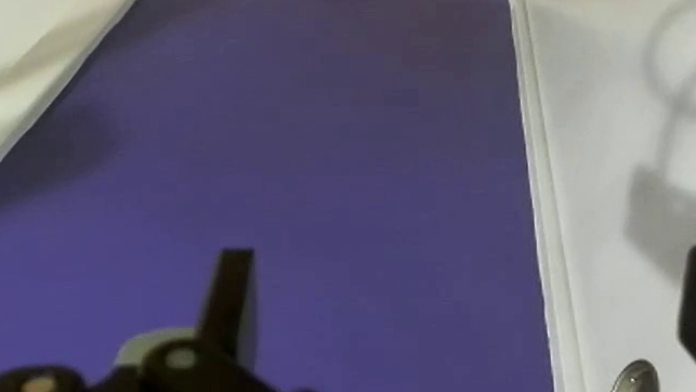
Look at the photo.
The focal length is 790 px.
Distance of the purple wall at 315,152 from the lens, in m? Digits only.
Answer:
0.746
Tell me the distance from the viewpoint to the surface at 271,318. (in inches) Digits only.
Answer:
22.4
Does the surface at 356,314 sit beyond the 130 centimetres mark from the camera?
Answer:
Nope.
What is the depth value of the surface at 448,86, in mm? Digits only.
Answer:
929
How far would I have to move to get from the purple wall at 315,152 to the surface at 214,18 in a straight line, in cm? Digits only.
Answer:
23.8
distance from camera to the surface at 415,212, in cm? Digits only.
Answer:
72.3
